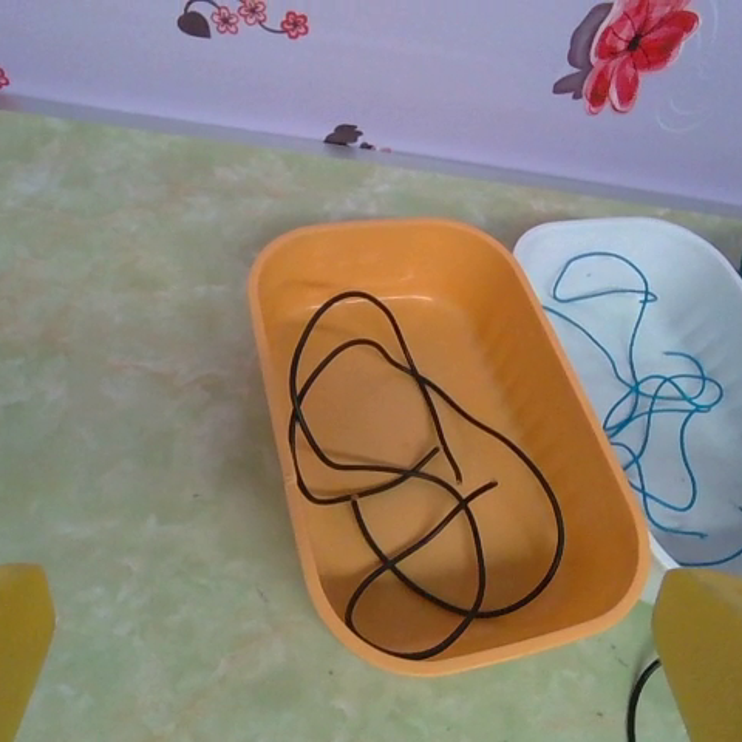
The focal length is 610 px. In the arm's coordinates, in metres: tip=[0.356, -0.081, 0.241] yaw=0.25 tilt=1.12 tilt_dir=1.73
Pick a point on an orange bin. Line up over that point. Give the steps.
Orange bin: pixel (456, 292)
Where the gripper would land: (260, 708)
Error right in the image: about 0.105 m
Error up in the image: about 0.244 m
Image right, in the arm's axes = (cos(yaw), sin(yaw)) = (cos(0.25), sin(0.25)) = (0.969, 0.247)
Image up, in the arm's axes = (-sin(yaw), cos(yaw)) = (-0.247, 0.969)
Move = error right * image right + error up * image up = 0.105 * (0.969, 0.247) + 0.244 * (-0.247, 0.969) = (0.041, 0.262) m
Goal = tip + move = (0.356, -0.081) + (0.041, 0.262) = (0.397, 0.181) m
Length of the move = sqrt(0.041^2 + 0.262^2) = 0.265 m
Lined up before the move (within 0.02 m)? 0.265 >= 0.02, so no
